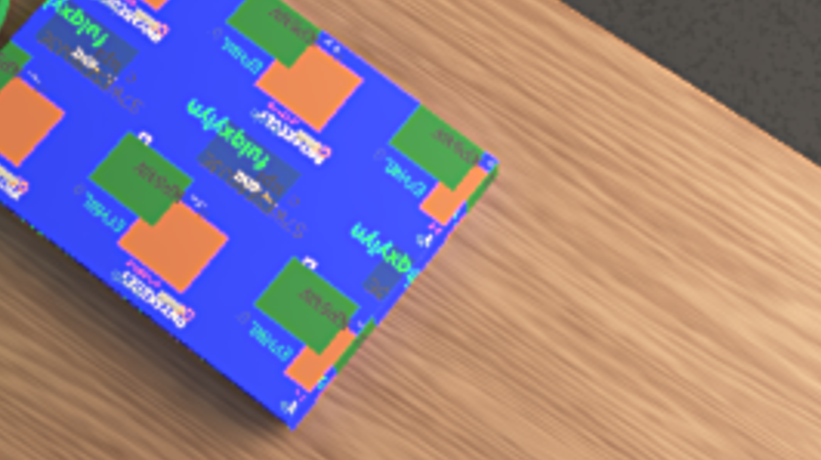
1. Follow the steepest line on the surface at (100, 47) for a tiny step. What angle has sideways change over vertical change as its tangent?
About 90 degrees.
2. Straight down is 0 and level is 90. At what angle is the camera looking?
About 15 degrees.
